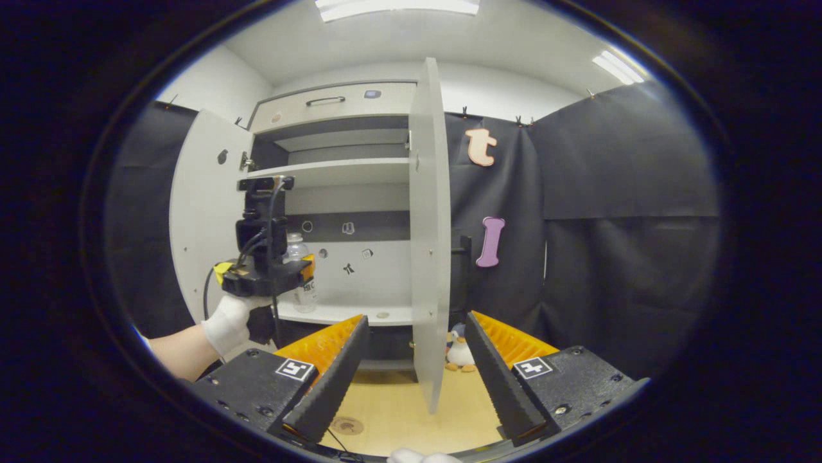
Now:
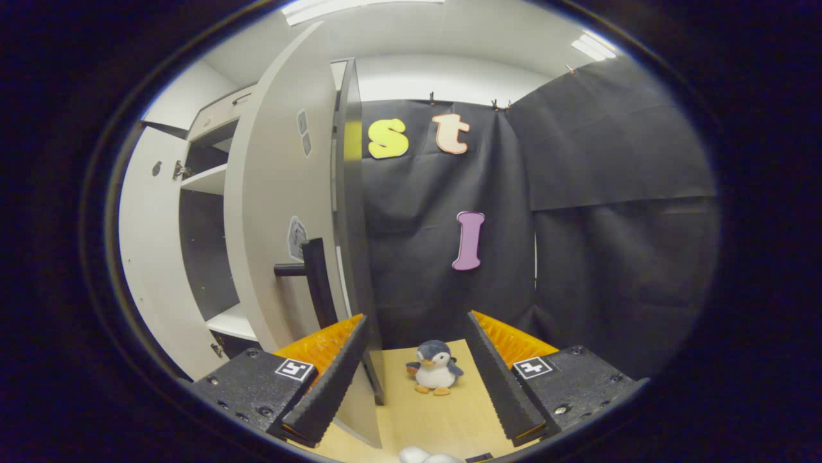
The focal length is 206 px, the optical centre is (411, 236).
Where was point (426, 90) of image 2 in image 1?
[460, 105]
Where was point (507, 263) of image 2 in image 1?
[521, 263]
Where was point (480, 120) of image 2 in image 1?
[505, 135]
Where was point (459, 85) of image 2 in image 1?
[488, 100]
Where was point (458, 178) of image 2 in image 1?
[485, 187]
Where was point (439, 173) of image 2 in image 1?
[469, 182]
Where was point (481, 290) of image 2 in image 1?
[499, 285]
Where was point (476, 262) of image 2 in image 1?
[496, 261]
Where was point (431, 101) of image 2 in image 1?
[463, 115]
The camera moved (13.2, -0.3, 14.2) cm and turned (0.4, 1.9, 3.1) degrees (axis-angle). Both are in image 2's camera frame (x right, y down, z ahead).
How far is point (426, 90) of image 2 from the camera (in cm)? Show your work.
Same point in image 1: (460, 105)
Lens distortion: too large to triangulate
Depth by eye ≈ 89.6 cm
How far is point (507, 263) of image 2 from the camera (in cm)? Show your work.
Same point in image 1: (521, 263)
Lens distortion: too large to triangulate
Depth by eye ≈ 94.7 cm
